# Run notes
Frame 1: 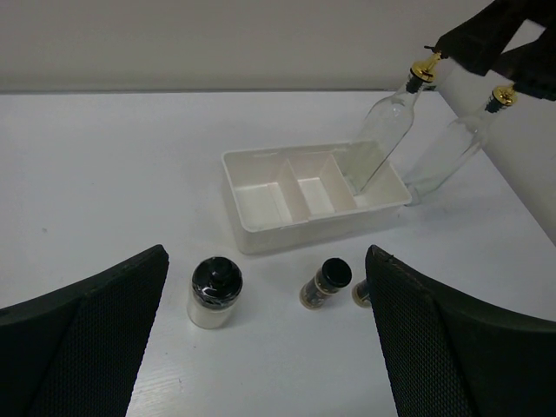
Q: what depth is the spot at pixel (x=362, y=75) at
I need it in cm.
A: 84.6cm
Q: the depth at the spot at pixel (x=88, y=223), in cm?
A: 49.7cm
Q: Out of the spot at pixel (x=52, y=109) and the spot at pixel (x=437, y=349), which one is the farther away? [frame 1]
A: the spot at pixel (x=52, y=109)
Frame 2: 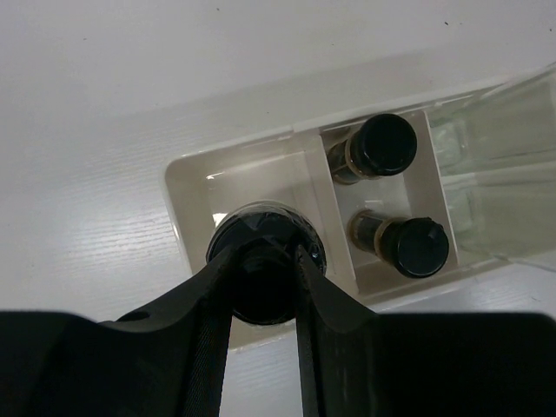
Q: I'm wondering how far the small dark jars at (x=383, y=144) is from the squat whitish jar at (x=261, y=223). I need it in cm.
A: 11.2cm
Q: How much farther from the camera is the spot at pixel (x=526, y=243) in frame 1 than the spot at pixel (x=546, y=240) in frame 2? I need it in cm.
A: 43.9cm
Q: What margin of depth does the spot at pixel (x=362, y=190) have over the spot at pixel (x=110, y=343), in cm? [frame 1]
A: 55.4cm
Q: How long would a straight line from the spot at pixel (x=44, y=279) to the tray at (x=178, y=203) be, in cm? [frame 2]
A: 17.7cm
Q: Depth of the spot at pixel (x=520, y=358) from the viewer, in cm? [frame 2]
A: 3.1cm
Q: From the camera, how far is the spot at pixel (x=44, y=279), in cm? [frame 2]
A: 31.3cm
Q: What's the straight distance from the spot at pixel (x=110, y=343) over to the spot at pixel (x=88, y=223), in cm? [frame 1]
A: 46.0cm
